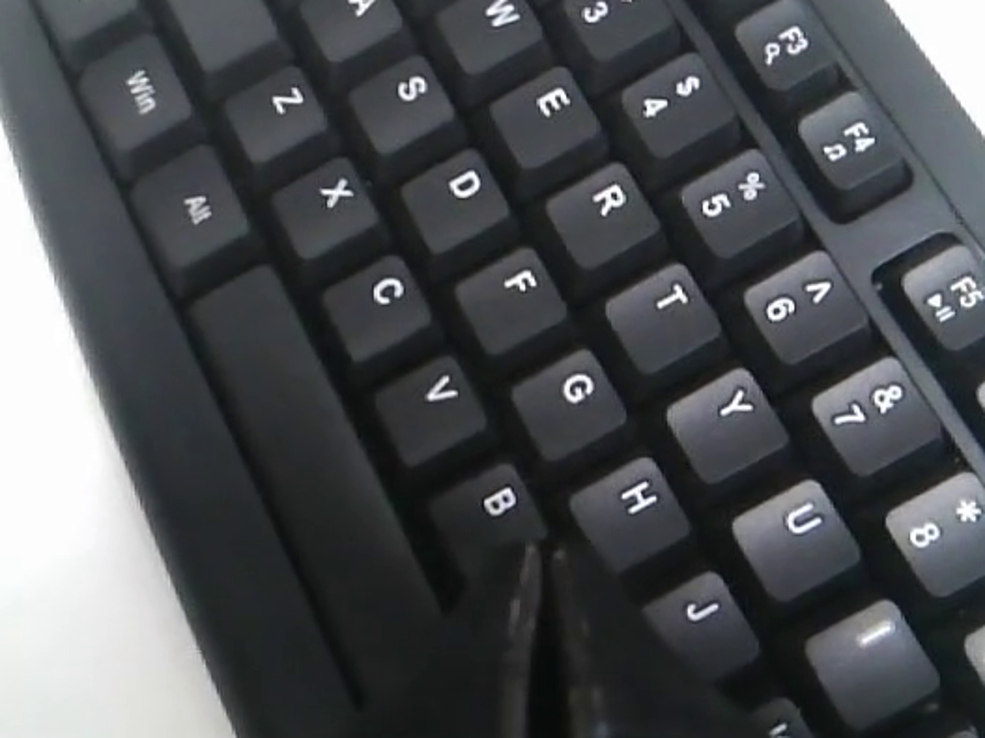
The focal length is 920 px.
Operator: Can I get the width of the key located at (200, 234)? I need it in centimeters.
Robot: 1.6
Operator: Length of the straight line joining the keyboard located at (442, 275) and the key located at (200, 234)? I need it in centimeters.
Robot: 4.1
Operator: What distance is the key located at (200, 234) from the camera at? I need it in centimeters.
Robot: 15.2
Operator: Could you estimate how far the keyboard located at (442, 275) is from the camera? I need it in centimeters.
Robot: 14.7
